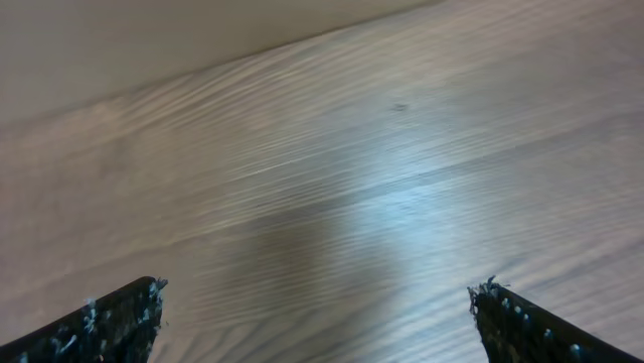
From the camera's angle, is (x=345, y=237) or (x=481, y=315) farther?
(x=345, y=237)

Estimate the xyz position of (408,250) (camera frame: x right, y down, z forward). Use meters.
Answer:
(0.077, 0.062, 0.295)

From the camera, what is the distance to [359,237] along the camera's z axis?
0.988 feet

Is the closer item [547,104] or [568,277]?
[568,277]

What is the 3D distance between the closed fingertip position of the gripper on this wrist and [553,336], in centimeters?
5.6

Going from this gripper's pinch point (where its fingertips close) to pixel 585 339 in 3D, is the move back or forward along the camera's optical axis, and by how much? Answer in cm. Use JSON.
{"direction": "back", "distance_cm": 3.2}

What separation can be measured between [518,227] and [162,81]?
0.38m

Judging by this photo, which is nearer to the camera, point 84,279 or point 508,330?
point 508,330

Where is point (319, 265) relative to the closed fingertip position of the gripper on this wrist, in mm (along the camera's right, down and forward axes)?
(-2, 43, 206)

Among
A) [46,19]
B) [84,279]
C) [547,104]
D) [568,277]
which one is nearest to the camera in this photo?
[46,19]

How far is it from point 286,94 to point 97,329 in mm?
284

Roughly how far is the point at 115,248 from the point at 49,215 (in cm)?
8.3

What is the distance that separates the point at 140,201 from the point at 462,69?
0.34 metres

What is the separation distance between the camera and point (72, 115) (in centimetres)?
34.8

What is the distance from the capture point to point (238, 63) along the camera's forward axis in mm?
336

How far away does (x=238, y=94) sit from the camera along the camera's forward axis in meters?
0.33

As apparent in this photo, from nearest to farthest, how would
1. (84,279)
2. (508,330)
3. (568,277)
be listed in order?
(508,330) < (568,277) < (84,279)

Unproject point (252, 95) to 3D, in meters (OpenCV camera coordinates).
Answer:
(-0.072, -0.087, 0.330)

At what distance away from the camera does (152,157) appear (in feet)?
1.09

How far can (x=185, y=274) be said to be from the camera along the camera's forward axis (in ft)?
1.03

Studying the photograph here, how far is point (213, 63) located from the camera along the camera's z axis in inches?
13.12

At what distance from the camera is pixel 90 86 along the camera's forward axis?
1.054 feet

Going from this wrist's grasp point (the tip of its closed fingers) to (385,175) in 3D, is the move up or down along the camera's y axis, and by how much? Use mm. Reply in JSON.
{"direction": "up", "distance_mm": 39}

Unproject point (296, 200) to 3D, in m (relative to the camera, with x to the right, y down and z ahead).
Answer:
(-0.025, 0.017, 0.312)

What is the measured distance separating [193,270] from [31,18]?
0.766 ft

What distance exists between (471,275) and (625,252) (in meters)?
0.13

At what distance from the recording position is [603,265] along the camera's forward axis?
0.28 meters
